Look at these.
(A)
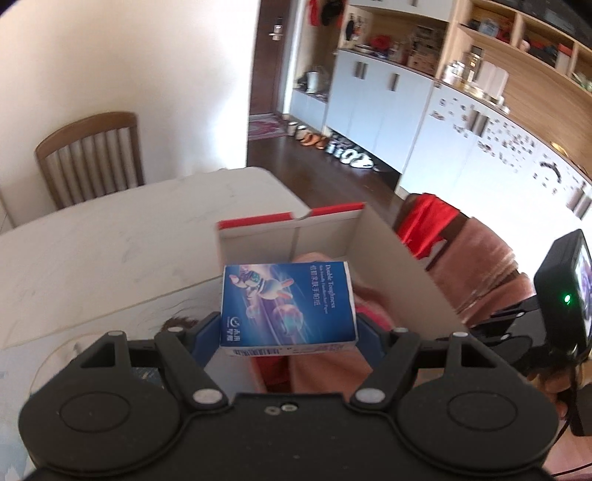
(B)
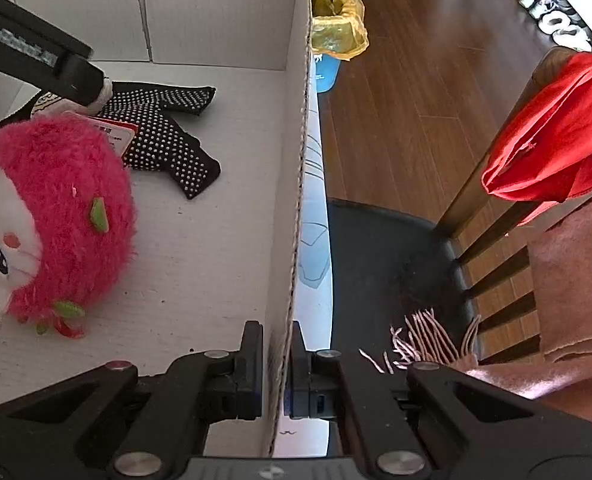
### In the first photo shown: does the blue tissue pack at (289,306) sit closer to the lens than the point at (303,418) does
nope

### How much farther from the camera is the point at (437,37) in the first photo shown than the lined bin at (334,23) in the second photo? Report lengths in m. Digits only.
0.34

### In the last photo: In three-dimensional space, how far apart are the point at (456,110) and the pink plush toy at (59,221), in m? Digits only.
1.40

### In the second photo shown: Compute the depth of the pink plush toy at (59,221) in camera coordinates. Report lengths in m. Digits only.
0.15

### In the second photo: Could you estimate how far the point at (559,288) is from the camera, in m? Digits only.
0.37

